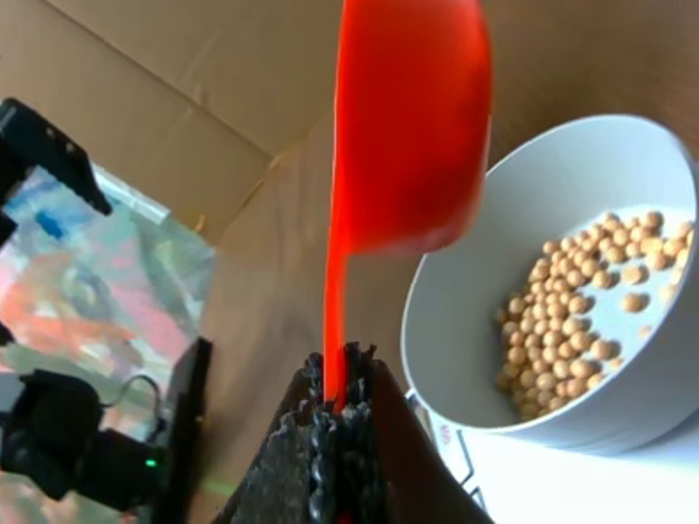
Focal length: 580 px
Where does the bowl at <607, 163> sit laterally compared with the fingertips? No need to be exact. Answer in a sentence. -> The side-to-side move that centers the gripper on the bowl at <607, 163> is 10 cm right.
Would moving the gripper 8 cm in its pointing direction leave it still before the bowl at <607, 163>? -> yes
